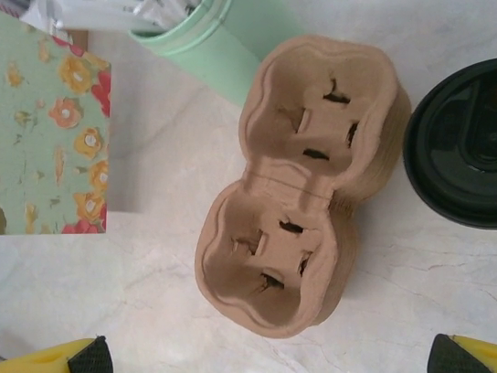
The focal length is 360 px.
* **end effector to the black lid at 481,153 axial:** 4.2 in
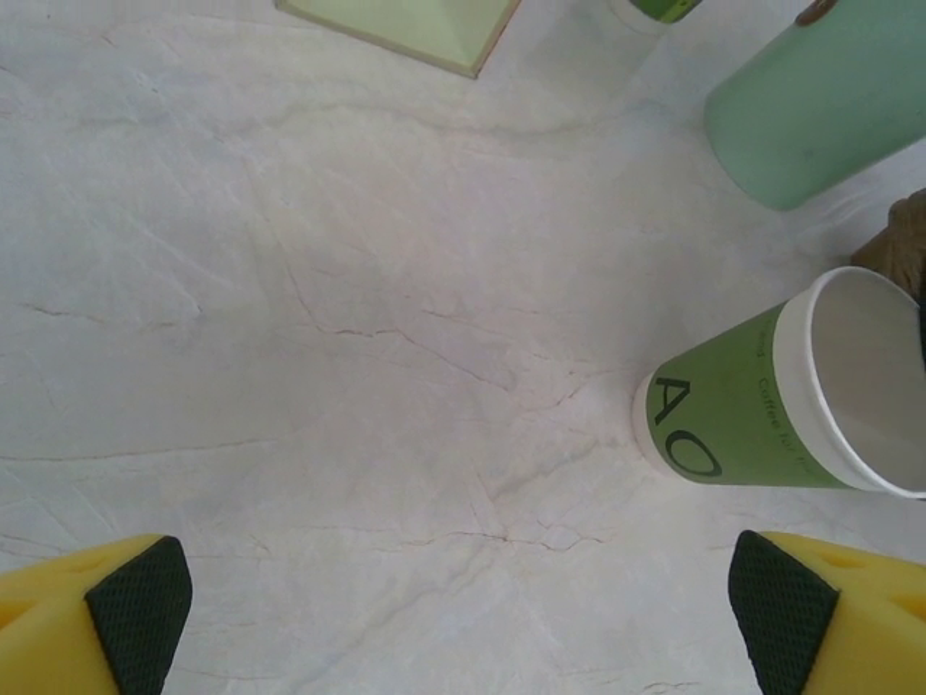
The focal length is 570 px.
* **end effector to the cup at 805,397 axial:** 4.0 in
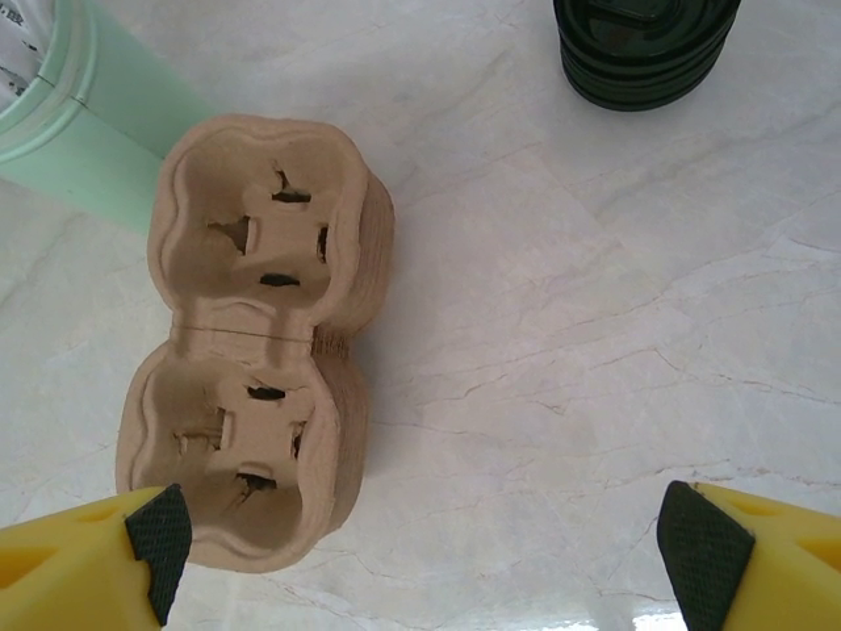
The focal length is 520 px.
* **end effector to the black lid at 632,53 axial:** 9.5 in
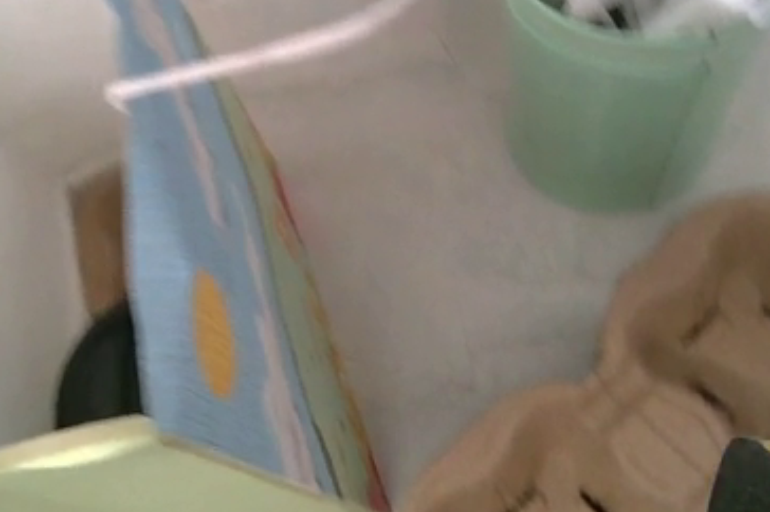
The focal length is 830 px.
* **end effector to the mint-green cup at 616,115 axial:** 9.8 in
